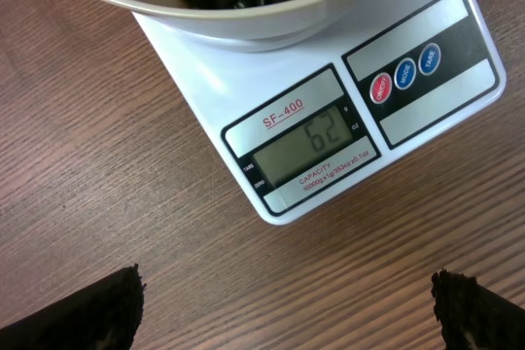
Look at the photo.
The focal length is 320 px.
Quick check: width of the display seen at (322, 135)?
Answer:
Approximately 2.0 centimeters
